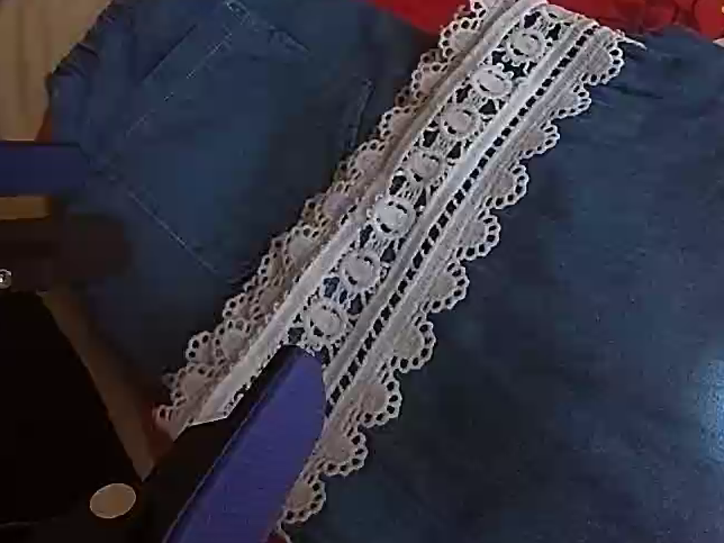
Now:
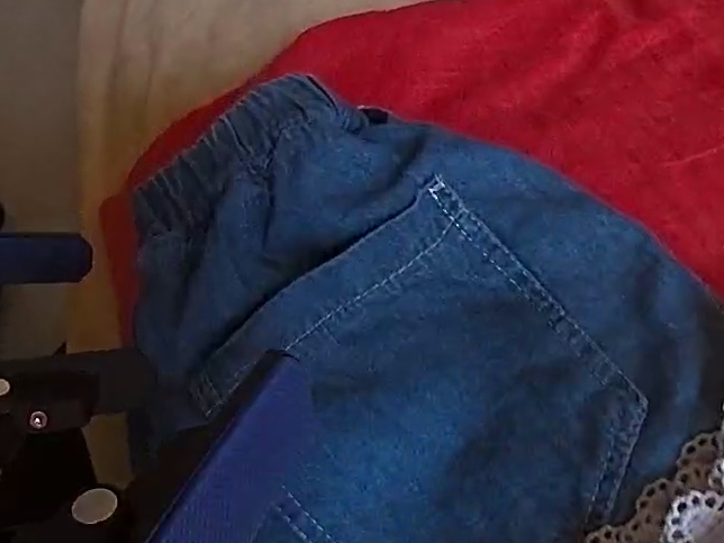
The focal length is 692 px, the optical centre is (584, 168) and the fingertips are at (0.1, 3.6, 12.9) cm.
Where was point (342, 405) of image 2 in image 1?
[183, 140]
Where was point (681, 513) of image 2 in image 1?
[388, 121]
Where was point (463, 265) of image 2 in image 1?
[254, 45]
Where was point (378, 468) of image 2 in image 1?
[207, 177]
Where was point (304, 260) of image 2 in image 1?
[153, 63]
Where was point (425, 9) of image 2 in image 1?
out of view
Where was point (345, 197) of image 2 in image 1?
[178, 22]
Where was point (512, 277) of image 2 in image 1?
[286, 47]
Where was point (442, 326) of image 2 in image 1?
[244, 83]
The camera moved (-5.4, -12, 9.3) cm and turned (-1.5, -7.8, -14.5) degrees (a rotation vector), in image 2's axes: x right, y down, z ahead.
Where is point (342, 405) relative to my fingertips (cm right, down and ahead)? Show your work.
Same point in image 1: (183, 140)
Lens distortion: too large to triangulate
Depth by eye ~ 17.4 cm
Right of the camera ~ -6.7 cm
Down from the camera ~ 6.5 cm
Offset = (right, down, depth) - fingertips = (-6.7, 6.5, 17.4) - (0.1, 3.6, 12.9) = (-6.8, 2.9, 4.5) cm
Between the fingers? no
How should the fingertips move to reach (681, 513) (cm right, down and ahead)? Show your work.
Same point in image 1: (388, 121)
Lens distortion: too large to triangulate
Depth by eye ~ 15.3 cm
Right of the camera ~ 2.4 cm
Down from the camera ~ 8.4 cm
Offset = (right, down, depth) - fingertips = (2.4, 8.4, 15.3) - (0.1, 3.6, 12.9) = (2.3, 4.8, 2.4) cm
Between the fingers? no
